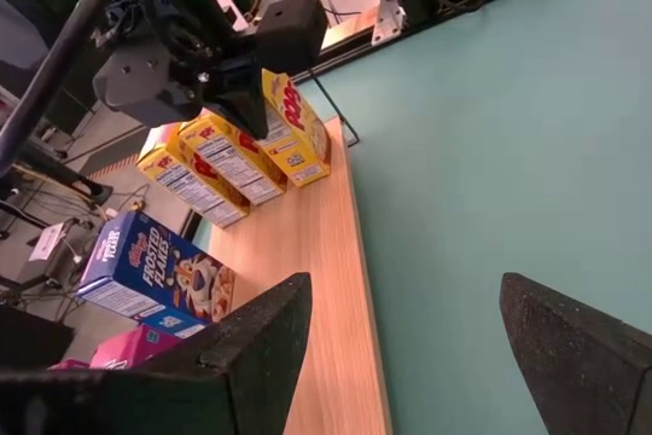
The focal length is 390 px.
How far does the hand have to reach forward to get level with the yellow box near (173, 164)? A rough figure will do.
29 cm
Please state the horizontal and vertical adjustment that aligns the gripper's axis with the pink box near (133, 346). A rough figure will do.
left: 15 cm, down: 9 cm
What lateral correction lines the TCP up with the yellow box near (173, 164)? A rough figure will do.
left: 21 cm
